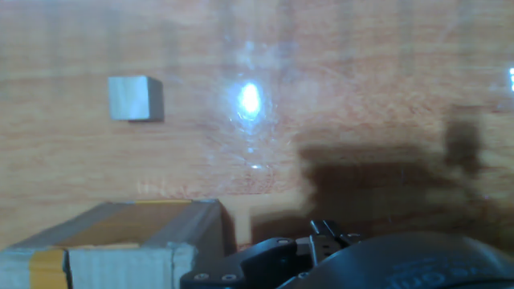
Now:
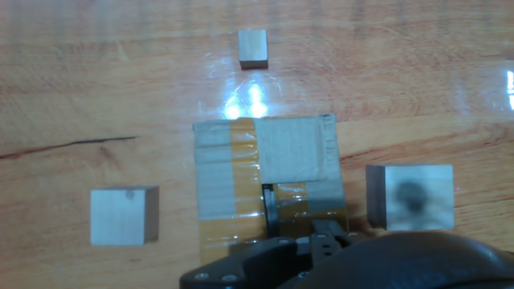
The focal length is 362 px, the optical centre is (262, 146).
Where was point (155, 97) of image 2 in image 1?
[16, 158]
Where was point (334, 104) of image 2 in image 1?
[251, 171]
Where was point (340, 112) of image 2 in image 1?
[260, 181]
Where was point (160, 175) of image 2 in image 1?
hidden
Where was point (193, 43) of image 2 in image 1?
[63, 87]
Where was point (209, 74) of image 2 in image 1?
[85, 128]
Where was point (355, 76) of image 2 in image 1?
[280, 133]
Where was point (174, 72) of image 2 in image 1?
[40, 125]
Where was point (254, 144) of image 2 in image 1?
out of view
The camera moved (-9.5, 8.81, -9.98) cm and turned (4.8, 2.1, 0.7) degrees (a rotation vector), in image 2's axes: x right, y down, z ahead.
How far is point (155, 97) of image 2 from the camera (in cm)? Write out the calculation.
Match in image 1: (16, 158)
Lens distortion: small
Corrected for the turn = (16, 158) rotated by (-4.8, -2.1, -0.7) degrees = (-5, 192)
Shift in x = -5 - 155 = -160 px
Pixels from centre = -5 - 262 = -267 px
Depth = (focal length * move right - pixels from centre * move ahead) / shift = (362 * (-9.5) - (-267) * (-9.98)) / (-160) = (-3439 - 2664.66) / (-160) = -6103.66 / (-160) = 38.1 cm
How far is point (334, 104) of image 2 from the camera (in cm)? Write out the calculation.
Match in image 1: (251, 171)
Lens distortion: small
Corrected for the turn = (251, 171) rotated by (-4.8, -2.1, -0.7) degrees = (238, 202)
Shift in y = 202 - 104 = 98 px
Pixels from centre = 202 - 146 = 56 px
Depth = (focal length * move down - pixels from centre * move ahead) / shift = (362 * 8.81 - 56 * (-9.98)) / 98 = (3189.22 - (-558.88)) / 98 = 3748.1 / 98 = 38.2 cm
